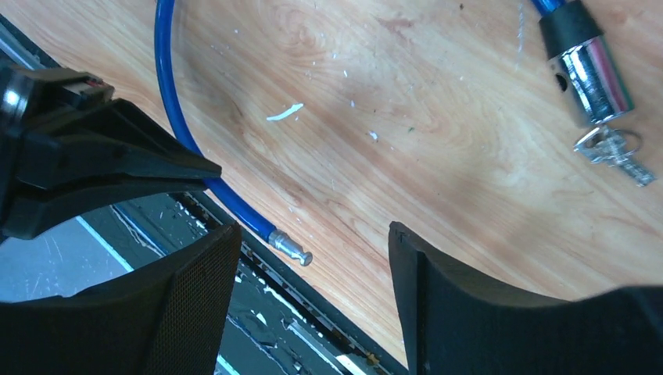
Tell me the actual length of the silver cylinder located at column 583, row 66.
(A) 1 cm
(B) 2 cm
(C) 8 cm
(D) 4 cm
(D) 4 cm
